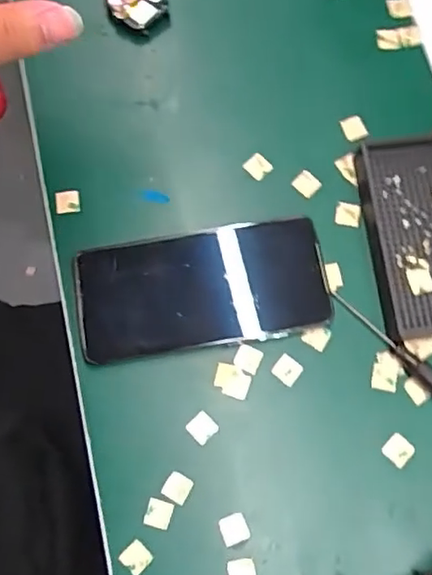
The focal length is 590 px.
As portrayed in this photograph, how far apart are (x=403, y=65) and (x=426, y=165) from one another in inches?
3.66

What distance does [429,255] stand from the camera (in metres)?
0.394

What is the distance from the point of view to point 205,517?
1.195ft

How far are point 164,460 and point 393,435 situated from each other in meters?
0.146

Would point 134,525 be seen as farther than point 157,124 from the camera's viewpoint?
No

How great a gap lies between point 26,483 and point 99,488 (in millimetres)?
137

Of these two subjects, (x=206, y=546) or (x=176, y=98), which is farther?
(x=176, y=98)

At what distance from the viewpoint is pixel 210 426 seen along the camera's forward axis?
378 mm

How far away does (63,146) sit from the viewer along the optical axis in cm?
41.7

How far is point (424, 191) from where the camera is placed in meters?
0.406

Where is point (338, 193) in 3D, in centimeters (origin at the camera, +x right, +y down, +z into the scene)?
(8.6, -6.6, 42.0)

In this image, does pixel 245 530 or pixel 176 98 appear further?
pixel 176 98

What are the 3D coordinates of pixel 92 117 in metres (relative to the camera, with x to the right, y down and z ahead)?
(-0.090, -0.124, 0.428)

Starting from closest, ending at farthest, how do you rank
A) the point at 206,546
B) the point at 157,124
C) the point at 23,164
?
the point at 206,546
the point at 157,124
the point at 23,164

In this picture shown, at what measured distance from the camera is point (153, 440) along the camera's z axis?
1.228 feet

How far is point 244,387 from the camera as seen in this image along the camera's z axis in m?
0.384

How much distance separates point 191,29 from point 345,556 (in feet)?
1.263

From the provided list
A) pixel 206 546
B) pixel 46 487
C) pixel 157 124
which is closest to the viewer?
pixel 206 546

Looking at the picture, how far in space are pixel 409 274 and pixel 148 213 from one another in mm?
181

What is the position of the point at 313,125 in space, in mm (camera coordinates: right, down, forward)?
(71, -119, 436)

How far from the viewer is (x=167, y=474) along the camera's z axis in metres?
0.370

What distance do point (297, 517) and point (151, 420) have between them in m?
0.108

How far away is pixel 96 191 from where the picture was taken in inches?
16.29
